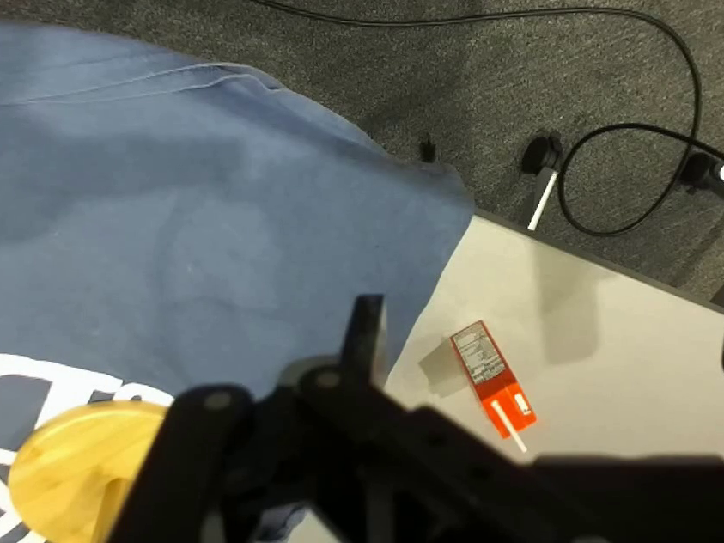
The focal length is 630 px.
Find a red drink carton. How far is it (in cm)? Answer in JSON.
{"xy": [501, 384], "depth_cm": 48.2}
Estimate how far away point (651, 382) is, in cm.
63.4
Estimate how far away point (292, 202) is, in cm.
46.6
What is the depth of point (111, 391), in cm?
49.5
